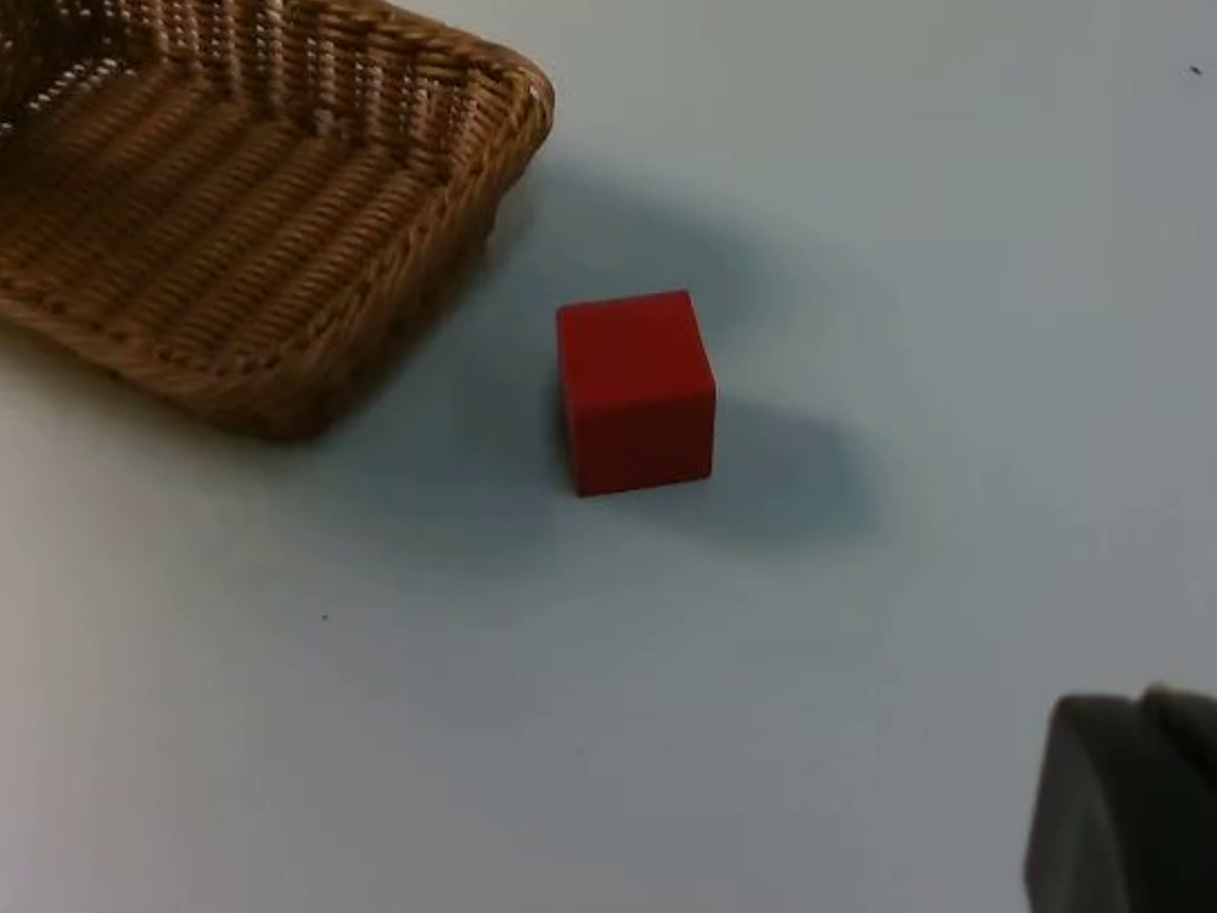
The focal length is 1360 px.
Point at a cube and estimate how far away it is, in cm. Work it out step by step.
Pixel: (636, 392)
Opposite edges: (626, 299), (649, 485)
Size in the image = √((649 - 626)² + (485 - 299)²) = 187 px
Real size ≈ 6.7 cm
Depth = focal length × real size / size in the image = 1360 × 6.7 / 187 = 48.7 cm
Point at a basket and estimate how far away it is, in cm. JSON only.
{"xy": [197, 157], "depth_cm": 61.7}
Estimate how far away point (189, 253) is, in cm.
57.4
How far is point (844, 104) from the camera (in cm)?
64.9
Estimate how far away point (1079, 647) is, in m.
0.447
